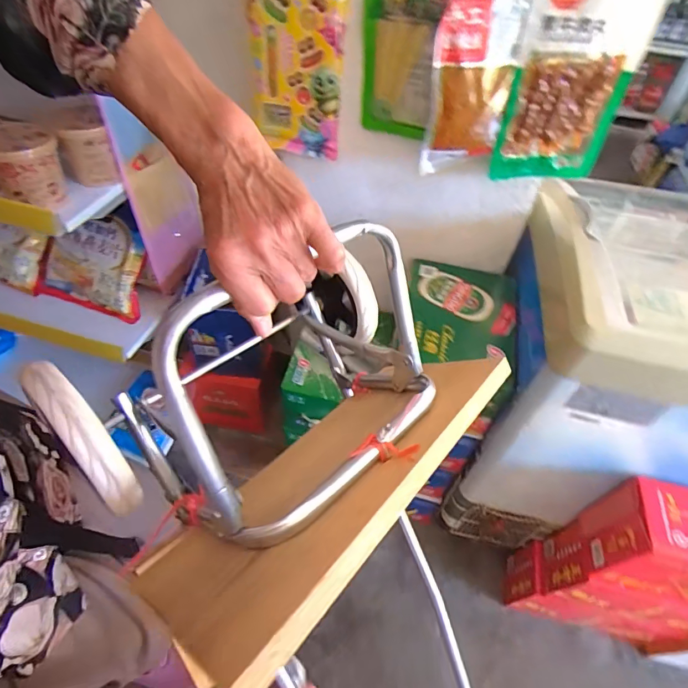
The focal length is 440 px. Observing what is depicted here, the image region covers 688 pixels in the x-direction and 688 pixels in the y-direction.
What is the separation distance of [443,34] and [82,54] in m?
0.488

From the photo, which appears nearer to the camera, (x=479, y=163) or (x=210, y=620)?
(x=210, y=620)

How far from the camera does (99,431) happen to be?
326mm

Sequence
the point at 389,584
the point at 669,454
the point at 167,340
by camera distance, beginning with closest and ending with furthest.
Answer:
the point at 167,340 < the point at 669,454 < the point at 389,584

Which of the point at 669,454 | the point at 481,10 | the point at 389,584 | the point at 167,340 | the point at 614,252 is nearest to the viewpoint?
the point at 167,340

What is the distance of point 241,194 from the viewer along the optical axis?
0.863 feet

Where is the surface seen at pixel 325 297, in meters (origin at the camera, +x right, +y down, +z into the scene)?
(-0.022, -0.057, 0.539)

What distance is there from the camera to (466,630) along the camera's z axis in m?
1.134

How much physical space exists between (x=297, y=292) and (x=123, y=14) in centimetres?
18.7

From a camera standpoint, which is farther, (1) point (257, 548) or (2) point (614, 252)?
(2) point (614, 252)

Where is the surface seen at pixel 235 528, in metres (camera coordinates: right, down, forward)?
(-0.078, 0.132, 0.313)

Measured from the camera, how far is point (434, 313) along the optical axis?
840mm

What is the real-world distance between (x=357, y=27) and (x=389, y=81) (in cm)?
9.0

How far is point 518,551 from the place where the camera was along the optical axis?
1.144m

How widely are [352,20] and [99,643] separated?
89.5 centimetres

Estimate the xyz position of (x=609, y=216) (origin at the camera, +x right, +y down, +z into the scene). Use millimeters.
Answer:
(620, -297, 1019)

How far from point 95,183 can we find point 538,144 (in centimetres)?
79.6

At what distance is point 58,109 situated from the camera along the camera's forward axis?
0.822 m

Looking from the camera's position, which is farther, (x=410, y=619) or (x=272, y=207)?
(x=410, y=619)

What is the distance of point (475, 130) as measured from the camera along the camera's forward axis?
67.5 centimetres

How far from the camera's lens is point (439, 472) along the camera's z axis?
1032 millimetres

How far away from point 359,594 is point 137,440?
94.7cm

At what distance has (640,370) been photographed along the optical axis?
0.569 meters
